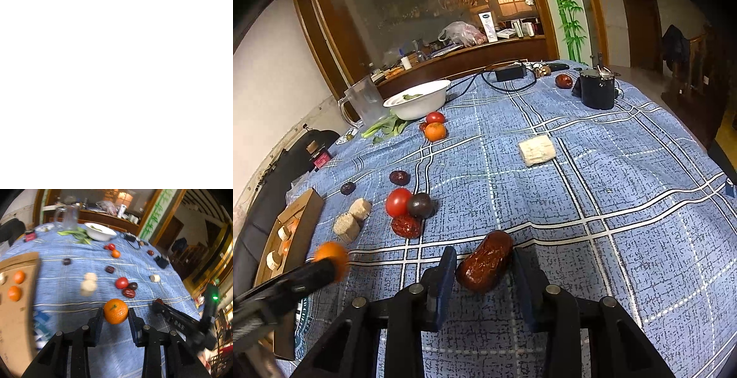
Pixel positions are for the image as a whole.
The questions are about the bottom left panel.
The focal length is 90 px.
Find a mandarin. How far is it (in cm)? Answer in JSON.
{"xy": [116, 313], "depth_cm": 10.8}
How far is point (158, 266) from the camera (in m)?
0.41
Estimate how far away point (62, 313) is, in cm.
13.6
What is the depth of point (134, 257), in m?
0.36
